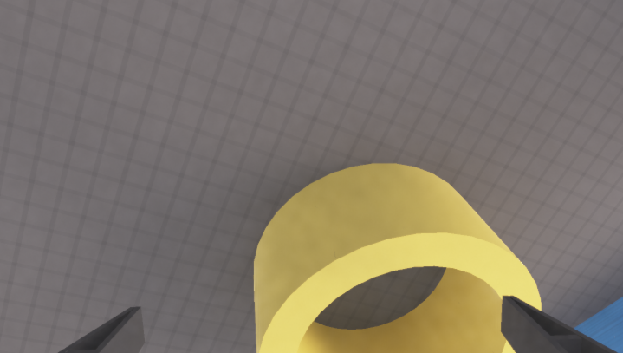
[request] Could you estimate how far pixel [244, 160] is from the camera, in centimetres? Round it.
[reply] 16 centimetres.
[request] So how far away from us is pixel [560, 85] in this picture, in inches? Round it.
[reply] 7 inches.
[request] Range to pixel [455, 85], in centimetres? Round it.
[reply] 16 centimetres.
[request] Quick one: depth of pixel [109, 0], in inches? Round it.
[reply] 5 inches.
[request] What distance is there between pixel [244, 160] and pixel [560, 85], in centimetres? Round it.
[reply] 12 centimetres.
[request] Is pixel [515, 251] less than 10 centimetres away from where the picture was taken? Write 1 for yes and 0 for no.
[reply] 0
